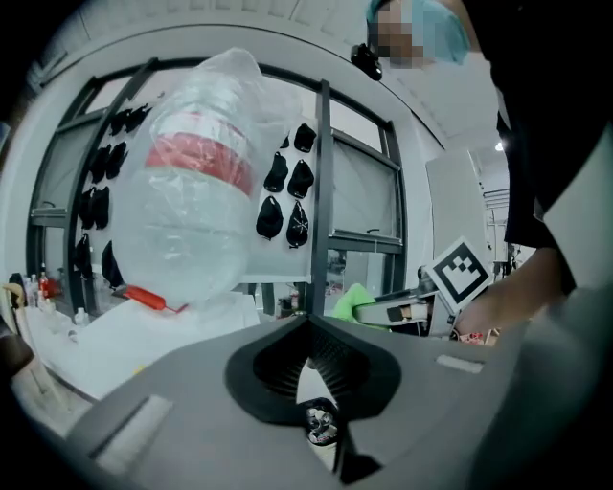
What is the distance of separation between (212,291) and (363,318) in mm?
244

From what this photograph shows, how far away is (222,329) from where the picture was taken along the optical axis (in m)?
0.178

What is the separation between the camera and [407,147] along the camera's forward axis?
1163 mm

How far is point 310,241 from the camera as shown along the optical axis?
2.892ft

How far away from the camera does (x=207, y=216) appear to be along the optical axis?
0.542ft

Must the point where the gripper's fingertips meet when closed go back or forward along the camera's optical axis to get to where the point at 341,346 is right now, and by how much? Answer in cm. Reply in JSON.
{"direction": "back", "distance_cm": 4.1}

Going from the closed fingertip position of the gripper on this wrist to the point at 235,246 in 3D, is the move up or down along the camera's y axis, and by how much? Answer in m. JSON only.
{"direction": "up", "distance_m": 0.050}

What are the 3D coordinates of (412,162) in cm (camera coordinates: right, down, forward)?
(105.9, -81.7, 113.3)

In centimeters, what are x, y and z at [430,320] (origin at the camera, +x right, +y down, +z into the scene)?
(16.0, 9.8, 13.8)

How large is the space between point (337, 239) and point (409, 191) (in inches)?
38.03

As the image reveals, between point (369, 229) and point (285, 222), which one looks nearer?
point (285, 222)

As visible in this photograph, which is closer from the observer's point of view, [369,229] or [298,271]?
[298,271]

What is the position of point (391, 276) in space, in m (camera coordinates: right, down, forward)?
(0.807, 0.304, 1.235)

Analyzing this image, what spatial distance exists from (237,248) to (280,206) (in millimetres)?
663

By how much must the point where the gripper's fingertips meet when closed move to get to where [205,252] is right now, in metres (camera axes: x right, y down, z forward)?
(-0.141, -0.043, 0.060)

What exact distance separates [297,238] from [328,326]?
0.760 metres

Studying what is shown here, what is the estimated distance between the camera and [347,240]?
95.0 centimetres

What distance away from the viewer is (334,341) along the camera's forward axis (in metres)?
0.074

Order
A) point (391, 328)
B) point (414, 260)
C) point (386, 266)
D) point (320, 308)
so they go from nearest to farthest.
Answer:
1. point (391, 328)
2. point (320, 308)
3. point (414, 260)
4. point (386, 266)

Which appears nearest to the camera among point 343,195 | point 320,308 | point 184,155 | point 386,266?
point 184,155

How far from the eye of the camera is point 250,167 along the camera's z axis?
0.771ft

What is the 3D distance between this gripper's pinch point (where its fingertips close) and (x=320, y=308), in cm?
78.2

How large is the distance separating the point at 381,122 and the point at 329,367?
2192 millimetres

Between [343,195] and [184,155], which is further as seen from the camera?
[343,195]

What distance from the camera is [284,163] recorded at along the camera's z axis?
2.581 ft

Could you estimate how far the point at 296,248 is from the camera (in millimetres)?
876

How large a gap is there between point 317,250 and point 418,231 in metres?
0.975
